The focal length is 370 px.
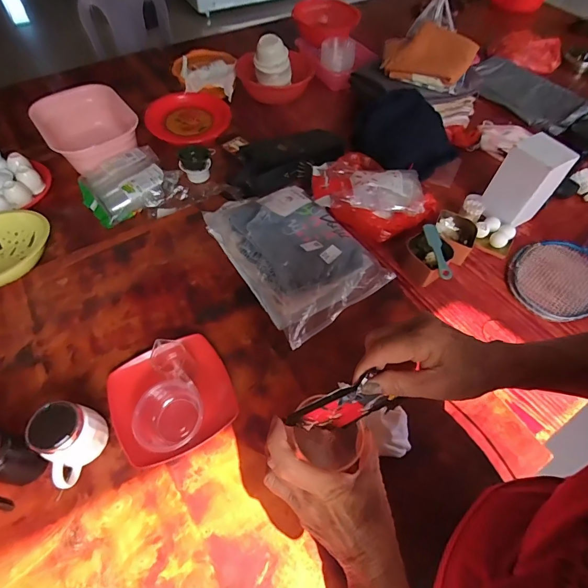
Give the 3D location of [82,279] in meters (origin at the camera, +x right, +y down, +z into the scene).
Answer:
(-0.473, -0.033, 0.825)

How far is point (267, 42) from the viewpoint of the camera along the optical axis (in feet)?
3.509

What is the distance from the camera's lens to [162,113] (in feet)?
3.815

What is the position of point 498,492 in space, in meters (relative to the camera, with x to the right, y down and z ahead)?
(0.221, 0.213, 0.398)

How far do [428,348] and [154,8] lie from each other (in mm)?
1915

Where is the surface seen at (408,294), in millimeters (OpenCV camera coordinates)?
(255, 1, 820)

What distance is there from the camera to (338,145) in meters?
1.015

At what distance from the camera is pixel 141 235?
0.891m

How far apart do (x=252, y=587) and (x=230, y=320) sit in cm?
44.6

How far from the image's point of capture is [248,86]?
116.0 centimetres

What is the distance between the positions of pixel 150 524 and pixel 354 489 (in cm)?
43.7

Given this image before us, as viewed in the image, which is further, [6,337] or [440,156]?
[440,156]

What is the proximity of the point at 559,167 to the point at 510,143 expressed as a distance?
1.122 ft

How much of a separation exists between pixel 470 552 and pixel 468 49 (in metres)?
1.343

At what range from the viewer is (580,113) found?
1172 millimetres

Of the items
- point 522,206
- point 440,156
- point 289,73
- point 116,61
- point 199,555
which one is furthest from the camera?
point 116,61

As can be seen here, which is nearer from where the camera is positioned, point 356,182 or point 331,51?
point 356,182

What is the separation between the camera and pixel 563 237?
3.297ft

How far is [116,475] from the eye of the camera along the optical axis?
618 millimetres

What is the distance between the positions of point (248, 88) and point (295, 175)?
1.265 ft

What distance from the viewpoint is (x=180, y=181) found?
988 mm

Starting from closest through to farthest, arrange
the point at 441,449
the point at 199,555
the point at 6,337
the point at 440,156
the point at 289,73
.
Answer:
the point at 199,555 < the point at 441,449 < the point at 6,337 < the point at 440,156 < the point at 289,73
